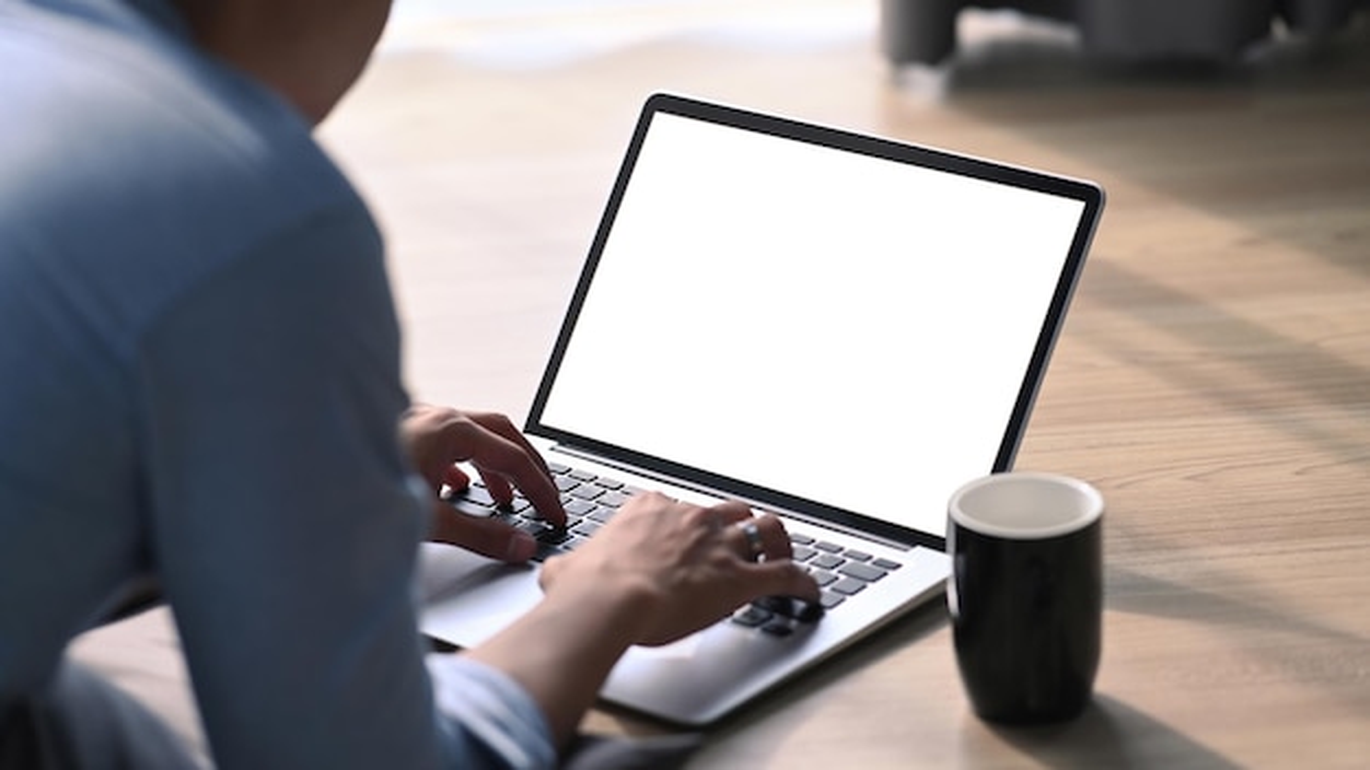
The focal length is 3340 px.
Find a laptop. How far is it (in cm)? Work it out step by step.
Pixel: (788, 377)
Opposite edges: (467, 646), (985, 160)
Size in the image = sqrt((985 - 467)^2 + (646 - 160)^2) = 710 px
Real size ≈ 39.1 cm
Distance from the camera = focal length * real size / size in the image = 3340 * 39.1 / 710 = 183.9 cm
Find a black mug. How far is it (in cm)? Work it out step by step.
Pixel: (1027, 593)
Opposite edges: (1025, 473), (1029, 722)
Size in the image = sqrt((1029 - 1025)^2 + (722 - 473)^2) = 249 px
Real size ≈ 12.0 cm
Distance from the camera = focal length * real size / size in the image = 3340 * 12.0 / 249 = 161.0 cm
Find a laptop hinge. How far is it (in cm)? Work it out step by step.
Pixel: (732, 495)
Opposite edges: (552, 447), (911, 547)
Size in the image = sqrt((911 - 552)^2 + (547 - 447)^2) = 373 px
Real size ≈ 20.1 cm
Distance from the camera = focal length * real size / size in the image = 3340 * 20.1 / 373 = 180.0 cm
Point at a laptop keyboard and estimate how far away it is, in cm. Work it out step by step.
Pixel: (611, 495)
Opposite edges: (449, 491), (861, 591)
Size in the image = sqrt((861 - 449)^2 + (591 - 491)^2) = 424 px
Real size ≈ 22.3 cm
Distance from the camera = focal length * real size / size in the image = 3340 * 22.3 / 424 = 175.7 cm
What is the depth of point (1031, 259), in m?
1.781
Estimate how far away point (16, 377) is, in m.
1.350
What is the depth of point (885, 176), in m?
1.858
